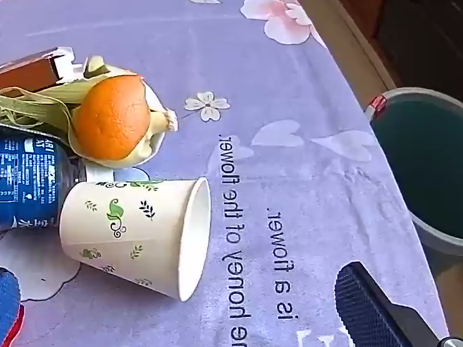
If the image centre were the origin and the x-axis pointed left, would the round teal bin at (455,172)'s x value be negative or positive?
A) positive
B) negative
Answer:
B
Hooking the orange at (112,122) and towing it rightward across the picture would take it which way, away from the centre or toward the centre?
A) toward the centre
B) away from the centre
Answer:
A
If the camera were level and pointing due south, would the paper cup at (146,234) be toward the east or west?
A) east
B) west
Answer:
A
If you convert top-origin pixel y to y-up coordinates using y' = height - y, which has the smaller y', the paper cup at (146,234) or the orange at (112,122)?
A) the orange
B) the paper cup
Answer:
B
